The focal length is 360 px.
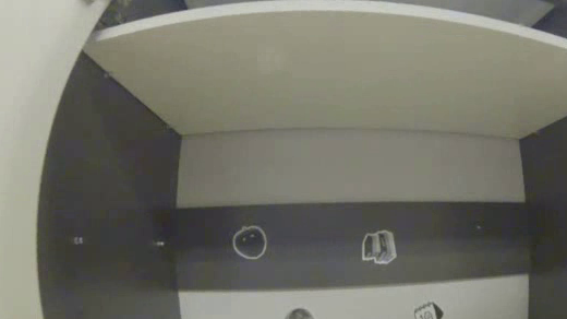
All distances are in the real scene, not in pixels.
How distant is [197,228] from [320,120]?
0.753 feet

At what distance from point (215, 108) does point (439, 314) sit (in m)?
0.427

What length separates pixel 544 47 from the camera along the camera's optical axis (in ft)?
0.754

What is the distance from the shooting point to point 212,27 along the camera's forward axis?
0.262 m

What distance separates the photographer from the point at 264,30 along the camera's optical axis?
0.880 ft

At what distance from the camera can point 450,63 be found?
294 mm

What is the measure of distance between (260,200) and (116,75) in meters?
0.263

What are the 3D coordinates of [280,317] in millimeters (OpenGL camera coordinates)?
(-12, -228, -412)

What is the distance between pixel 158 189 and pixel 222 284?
0.163m

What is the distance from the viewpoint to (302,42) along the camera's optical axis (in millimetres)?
285

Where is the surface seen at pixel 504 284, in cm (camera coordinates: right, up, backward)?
(31.8, -19.7, -39.9)

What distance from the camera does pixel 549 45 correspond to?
22.4 cm

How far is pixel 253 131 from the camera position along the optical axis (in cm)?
50.1

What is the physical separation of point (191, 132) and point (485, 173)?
0.439 meters

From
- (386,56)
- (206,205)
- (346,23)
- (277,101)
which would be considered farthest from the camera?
(206,205)

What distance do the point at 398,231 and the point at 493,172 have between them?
18.8 centimetres

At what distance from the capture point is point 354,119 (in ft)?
1.499

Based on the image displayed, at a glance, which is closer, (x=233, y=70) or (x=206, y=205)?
(x=233, y=70)

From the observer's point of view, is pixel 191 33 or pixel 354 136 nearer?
pixel 191 33

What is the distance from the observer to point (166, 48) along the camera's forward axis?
0.287 m

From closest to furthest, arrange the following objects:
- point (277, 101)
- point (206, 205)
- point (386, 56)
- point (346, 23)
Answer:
point (346, 23) → point (386, 56) → point (277, 101) → point (206, 205)

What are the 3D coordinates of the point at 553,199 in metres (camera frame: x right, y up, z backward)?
(0.359, -0.042, -0.366)

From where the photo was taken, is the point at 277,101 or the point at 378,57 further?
the point at 277,101
